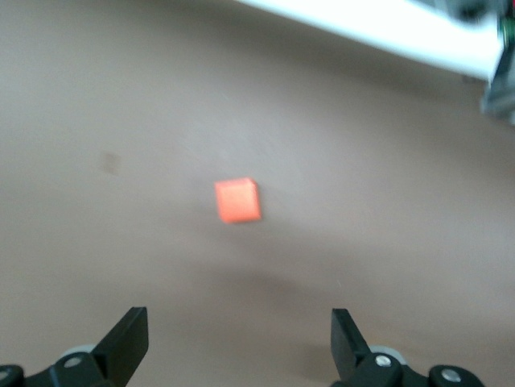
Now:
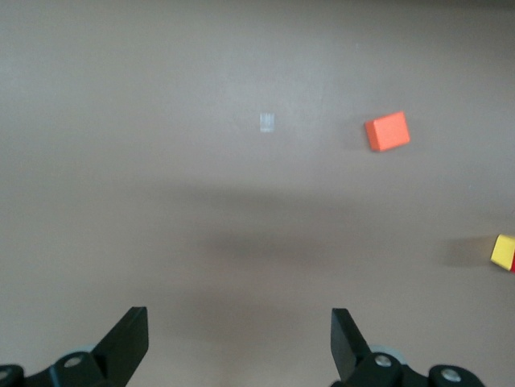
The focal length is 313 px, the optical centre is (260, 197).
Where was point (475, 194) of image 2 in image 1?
[345, 295]
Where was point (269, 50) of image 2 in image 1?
[128, 86]
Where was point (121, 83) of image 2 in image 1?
out of view
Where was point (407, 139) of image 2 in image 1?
[256, 213]
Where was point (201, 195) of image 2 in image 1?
[22, 236]
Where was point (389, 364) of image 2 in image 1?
on the gripper
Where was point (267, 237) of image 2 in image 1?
[91, 302]
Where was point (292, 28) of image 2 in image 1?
[157, 68]
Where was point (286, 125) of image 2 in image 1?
[133, 173]
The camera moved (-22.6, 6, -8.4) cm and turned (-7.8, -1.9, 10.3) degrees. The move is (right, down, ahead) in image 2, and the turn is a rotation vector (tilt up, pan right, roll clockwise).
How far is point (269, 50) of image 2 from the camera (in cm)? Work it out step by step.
Match in image 1: (128, 86)
Lens distortion: small
Corrected for the turn = (128, 86) rotated by (7.8, 1.9, -10.3) degrees = (111, 64)
Disparity in x = 111 − 269 = -158 px
Pixels from centre = 111 − 260 = -149 px
Depth = (focal length × move right − pixels from centre × move ahead) / disparity = (313 × (-22.6) − (-149) × (-8.4)) / (-158) = (-7073.8 − 1251.6) / (-158) = -8325.4 / (-158) = 52.7 cm
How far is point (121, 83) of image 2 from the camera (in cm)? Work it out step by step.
Match in image 1: out of view, so can't triangulate
Depth by eye ≈ 53.9 cm
